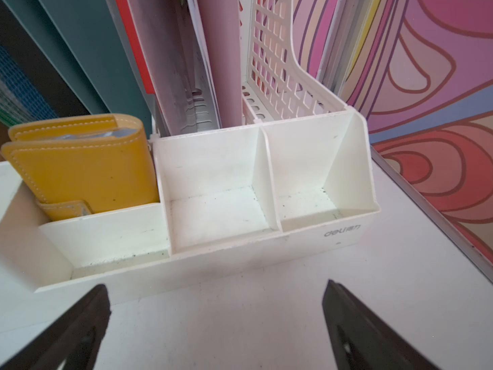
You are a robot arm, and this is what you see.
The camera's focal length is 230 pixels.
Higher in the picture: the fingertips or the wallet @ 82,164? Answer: The wallet @ 82,164.
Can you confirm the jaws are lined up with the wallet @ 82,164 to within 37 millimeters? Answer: No.
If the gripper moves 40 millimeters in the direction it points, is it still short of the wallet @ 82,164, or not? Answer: Yes.
